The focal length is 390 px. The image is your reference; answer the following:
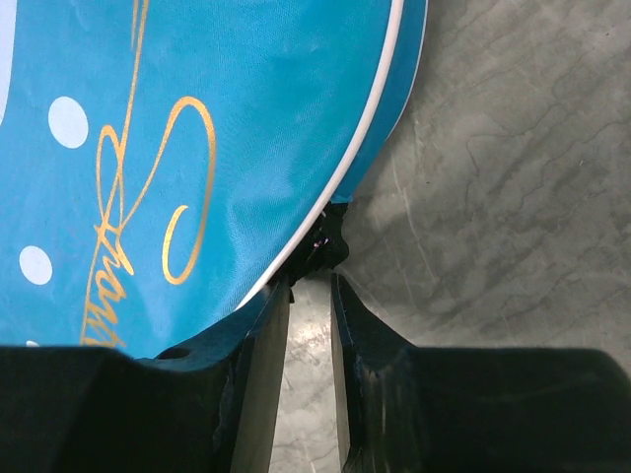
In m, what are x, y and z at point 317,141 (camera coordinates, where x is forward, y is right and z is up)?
(0.112, -0.002, 0.027)

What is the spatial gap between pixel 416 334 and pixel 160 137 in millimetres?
118

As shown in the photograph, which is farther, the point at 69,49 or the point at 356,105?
the point at 69,49

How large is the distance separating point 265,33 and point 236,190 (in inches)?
1.88

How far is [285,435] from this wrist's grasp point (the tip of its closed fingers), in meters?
0.087

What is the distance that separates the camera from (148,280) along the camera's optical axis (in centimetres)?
15.1

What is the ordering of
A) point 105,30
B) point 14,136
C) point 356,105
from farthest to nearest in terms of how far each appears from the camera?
point 14,136, point 105,30, point 356,105

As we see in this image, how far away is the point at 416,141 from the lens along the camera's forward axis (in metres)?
0.128

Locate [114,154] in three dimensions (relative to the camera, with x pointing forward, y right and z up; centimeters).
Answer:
(14.3, -7.7, 3.0)

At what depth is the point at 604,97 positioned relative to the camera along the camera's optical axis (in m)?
0.108

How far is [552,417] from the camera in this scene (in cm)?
3.0

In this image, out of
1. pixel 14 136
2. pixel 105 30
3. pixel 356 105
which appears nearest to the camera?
pixel 356 105

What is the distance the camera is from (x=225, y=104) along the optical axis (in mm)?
121

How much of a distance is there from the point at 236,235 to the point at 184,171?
0.094 ft

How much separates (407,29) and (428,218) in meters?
0.060

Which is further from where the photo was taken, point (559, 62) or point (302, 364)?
point (302, 364)

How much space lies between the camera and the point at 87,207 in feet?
0.502

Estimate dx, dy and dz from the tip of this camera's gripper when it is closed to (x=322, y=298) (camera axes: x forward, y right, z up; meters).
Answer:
(0.008, 0.005, -0.007)

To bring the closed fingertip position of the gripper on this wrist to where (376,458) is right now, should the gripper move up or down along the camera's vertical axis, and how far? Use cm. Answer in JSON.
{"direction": "down", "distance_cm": 1.7}

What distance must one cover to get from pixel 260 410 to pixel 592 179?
0.116m

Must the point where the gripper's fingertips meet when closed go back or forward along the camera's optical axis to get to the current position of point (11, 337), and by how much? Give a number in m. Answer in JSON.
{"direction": "forward", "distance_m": 0.044}

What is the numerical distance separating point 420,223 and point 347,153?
0.042 meters

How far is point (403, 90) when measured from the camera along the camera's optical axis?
11.1 centimetres

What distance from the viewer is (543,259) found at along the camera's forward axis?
0.125m

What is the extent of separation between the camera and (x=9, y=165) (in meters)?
0.159

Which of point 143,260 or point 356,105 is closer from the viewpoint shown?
point 356,105

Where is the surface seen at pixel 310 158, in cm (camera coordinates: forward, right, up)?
(11.4, -0.4, 2.3)
